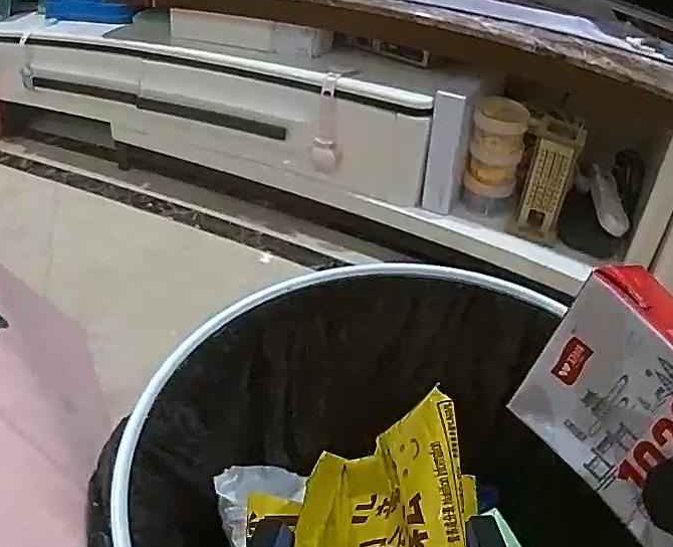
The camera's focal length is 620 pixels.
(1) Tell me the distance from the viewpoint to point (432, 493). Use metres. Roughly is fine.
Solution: 0.10 meters
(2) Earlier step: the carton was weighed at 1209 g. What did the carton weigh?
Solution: 1209 g
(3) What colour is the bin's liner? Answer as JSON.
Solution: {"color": "black"}
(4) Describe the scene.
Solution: A round bin with a black liner and a pale rim sits on a tiled floor, with a crumpled yellow wrapper and other rubbish inside. A white and red carton is at the right, by the rim. Behind is a long white cabinet with a drawer and an open shelf holding stacked tubs and other items.
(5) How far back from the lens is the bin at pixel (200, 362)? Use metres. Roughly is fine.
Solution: 0.22 meters
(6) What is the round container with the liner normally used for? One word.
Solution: Rubbish
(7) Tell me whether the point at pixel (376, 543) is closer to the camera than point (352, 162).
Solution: yep
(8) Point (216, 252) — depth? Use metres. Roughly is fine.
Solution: 1.12 meters
